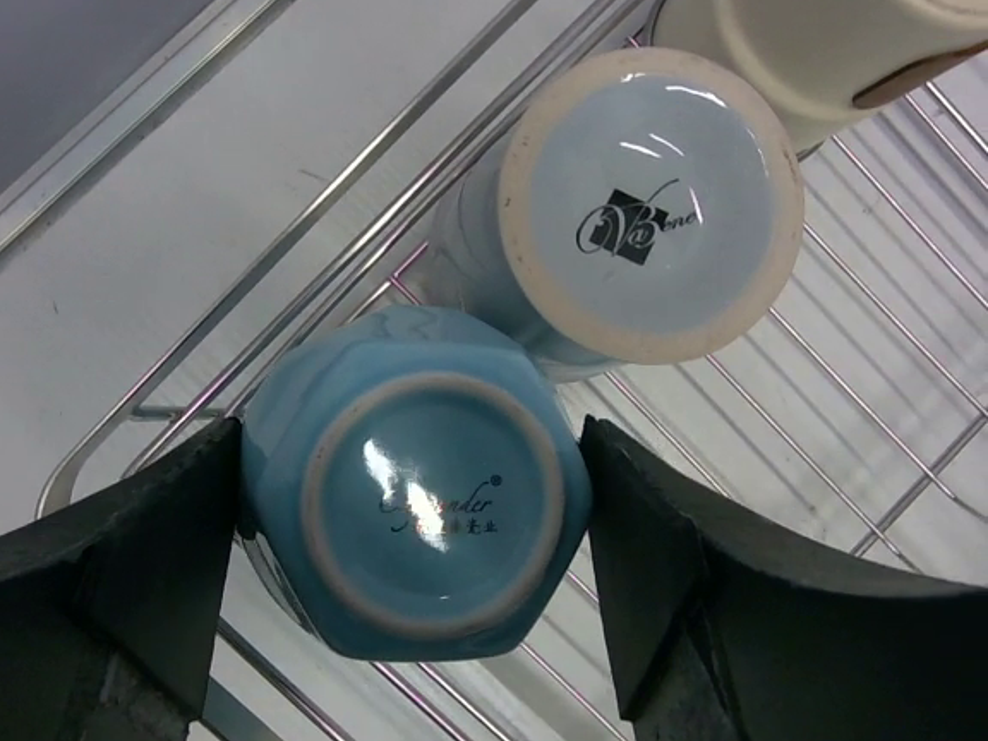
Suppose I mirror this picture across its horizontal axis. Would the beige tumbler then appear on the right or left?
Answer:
right
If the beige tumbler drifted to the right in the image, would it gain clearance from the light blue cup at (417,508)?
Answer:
yes
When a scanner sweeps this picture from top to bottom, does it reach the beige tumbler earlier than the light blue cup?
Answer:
yes
